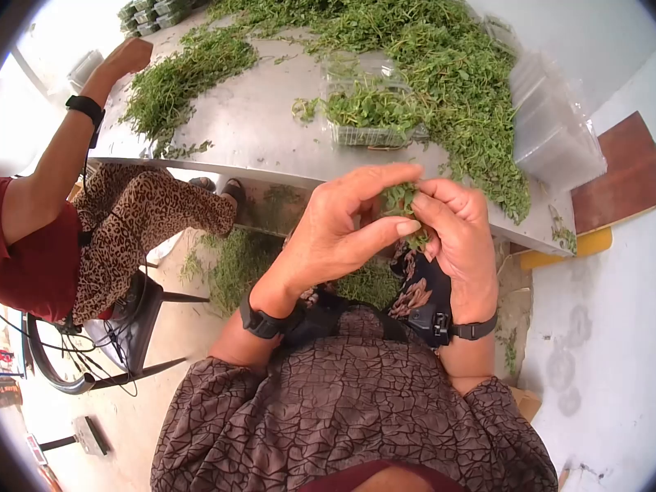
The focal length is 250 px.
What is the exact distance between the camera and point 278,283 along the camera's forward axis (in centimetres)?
21.4

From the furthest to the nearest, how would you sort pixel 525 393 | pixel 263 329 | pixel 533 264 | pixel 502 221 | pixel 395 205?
1. pixel 533 264
2. pixel 525 393
3. pixel 502 221
4. pixel 263 329
5. pixel 395 205

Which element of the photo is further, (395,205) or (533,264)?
(533,264)

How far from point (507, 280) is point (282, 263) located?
1.182m

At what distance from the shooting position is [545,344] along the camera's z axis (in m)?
0.711

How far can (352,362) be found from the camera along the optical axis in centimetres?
27.0

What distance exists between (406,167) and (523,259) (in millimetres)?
1204

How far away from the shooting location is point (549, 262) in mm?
846

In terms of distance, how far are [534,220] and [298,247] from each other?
1.227 feet

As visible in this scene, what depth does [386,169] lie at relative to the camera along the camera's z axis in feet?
0.587

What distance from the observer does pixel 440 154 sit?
32.2cm

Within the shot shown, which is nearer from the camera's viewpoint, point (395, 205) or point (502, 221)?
point (395, 205)

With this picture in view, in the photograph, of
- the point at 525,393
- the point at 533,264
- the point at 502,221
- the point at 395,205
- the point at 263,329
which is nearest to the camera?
the point at 395,205

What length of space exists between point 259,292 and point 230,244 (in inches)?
35.32

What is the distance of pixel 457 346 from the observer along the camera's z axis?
0.859ft

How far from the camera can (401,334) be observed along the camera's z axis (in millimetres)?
391

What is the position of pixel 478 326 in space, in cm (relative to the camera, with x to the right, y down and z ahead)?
(16.8, 9.1, 23.6)

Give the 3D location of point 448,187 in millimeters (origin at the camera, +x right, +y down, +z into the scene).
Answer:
(106, -52, 202)

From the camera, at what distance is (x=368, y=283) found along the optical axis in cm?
100.0

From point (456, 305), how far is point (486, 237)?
0.312 feet

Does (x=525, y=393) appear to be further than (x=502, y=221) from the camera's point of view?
Yes

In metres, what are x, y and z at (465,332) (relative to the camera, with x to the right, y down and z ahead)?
(0.156, 0.099, 0.245)

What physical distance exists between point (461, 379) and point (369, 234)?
0.794 feet
